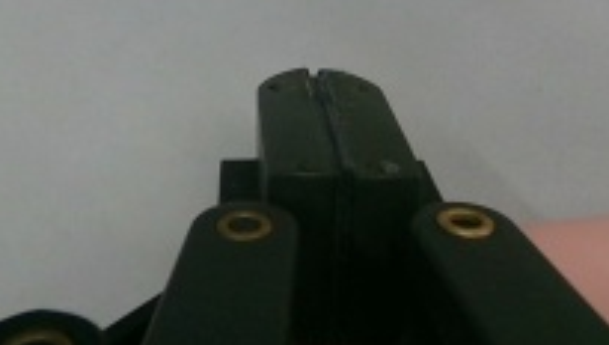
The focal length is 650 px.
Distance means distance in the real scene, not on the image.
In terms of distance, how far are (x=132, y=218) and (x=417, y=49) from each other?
69mm

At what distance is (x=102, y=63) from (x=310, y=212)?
75 millimetres

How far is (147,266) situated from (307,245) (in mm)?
48

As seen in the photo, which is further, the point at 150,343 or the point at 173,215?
the point at 173,215

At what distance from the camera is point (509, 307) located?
63mm

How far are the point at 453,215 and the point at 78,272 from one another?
2.92 inches

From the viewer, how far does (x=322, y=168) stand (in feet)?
0.271

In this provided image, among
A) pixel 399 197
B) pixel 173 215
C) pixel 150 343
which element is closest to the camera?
pixel 150 343

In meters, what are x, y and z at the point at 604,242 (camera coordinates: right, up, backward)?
(0.045, -0.010, -0.100)

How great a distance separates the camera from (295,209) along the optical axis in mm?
83

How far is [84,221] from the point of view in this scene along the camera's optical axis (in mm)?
123

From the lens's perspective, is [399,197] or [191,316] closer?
[191,316]

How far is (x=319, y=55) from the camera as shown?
5.45 inches

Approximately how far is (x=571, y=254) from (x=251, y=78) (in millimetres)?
71

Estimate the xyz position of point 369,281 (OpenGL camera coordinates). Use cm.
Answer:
(0.8, -1.4, -8.5)

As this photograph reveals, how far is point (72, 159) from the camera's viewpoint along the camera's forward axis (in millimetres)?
128

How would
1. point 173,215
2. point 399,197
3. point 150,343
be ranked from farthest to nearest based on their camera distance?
point 173,215 → point 399,197 → point 150,343

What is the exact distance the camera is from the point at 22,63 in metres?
0.136

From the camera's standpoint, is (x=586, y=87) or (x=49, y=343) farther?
(x=586, y=87)

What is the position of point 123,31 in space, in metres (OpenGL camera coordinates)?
(-0.040, 0.031, -0.139)

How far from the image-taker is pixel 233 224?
0.077 m

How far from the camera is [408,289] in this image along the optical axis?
0.081m

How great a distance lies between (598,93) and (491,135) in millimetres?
25
